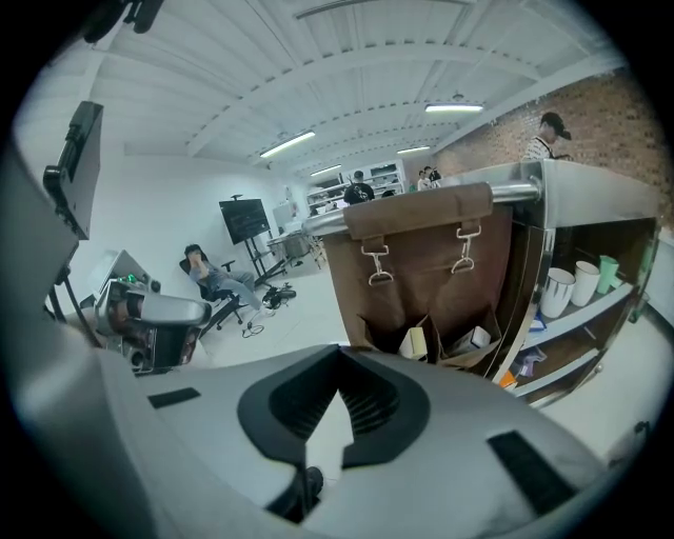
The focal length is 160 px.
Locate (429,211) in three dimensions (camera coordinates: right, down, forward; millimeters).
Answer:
(90, -54, 138)

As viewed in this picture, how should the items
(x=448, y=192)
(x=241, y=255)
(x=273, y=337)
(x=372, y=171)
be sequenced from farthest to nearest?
1. (x=372, y=171)
2. (x=241, y=255)
3. (x=273, y=337)
4. (x=448, y=192)

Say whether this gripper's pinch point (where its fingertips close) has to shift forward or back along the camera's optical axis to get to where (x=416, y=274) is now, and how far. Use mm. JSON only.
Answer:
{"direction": "forward", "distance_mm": 92}

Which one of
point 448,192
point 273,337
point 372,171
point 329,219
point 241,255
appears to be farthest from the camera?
point 372,171

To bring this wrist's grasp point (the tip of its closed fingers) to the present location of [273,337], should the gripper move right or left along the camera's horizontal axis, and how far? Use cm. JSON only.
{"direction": "left", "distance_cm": 72.7}

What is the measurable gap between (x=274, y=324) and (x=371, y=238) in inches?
80.77

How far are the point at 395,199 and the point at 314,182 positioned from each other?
4897 mm

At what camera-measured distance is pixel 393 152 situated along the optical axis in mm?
3746

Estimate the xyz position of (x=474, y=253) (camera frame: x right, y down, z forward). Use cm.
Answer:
(17.8, -1.7, 16.8)

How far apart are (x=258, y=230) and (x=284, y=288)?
156.1 centimetres

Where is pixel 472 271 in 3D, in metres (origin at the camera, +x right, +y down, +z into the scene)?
(0.185, 0.007, 0.178)

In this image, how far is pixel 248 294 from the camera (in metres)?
2.052

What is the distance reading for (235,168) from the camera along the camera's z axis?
2849 mm

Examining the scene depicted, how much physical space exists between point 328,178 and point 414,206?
4836 millimetres

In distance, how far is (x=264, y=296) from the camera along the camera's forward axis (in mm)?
2455

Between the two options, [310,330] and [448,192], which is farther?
[310,330]

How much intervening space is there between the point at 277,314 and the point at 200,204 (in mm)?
2318

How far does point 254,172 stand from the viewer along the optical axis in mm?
3385

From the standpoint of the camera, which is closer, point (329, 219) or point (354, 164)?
point (329, 219)

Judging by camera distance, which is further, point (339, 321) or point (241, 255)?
point (241, 255)

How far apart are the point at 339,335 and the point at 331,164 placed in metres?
4.434

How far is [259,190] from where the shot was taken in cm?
352.9

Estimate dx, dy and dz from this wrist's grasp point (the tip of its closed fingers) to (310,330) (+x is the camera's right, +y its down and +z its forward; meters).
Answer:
(-0.292, 0.652, 1.558)

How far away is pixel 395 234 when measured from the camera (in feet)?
0.596

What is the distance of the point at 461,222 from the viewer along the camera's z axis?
0.439ft

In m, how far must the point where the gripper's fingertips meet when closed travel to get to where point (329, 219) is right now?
0.130

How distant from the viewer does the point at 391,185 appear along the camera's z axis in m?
3.656
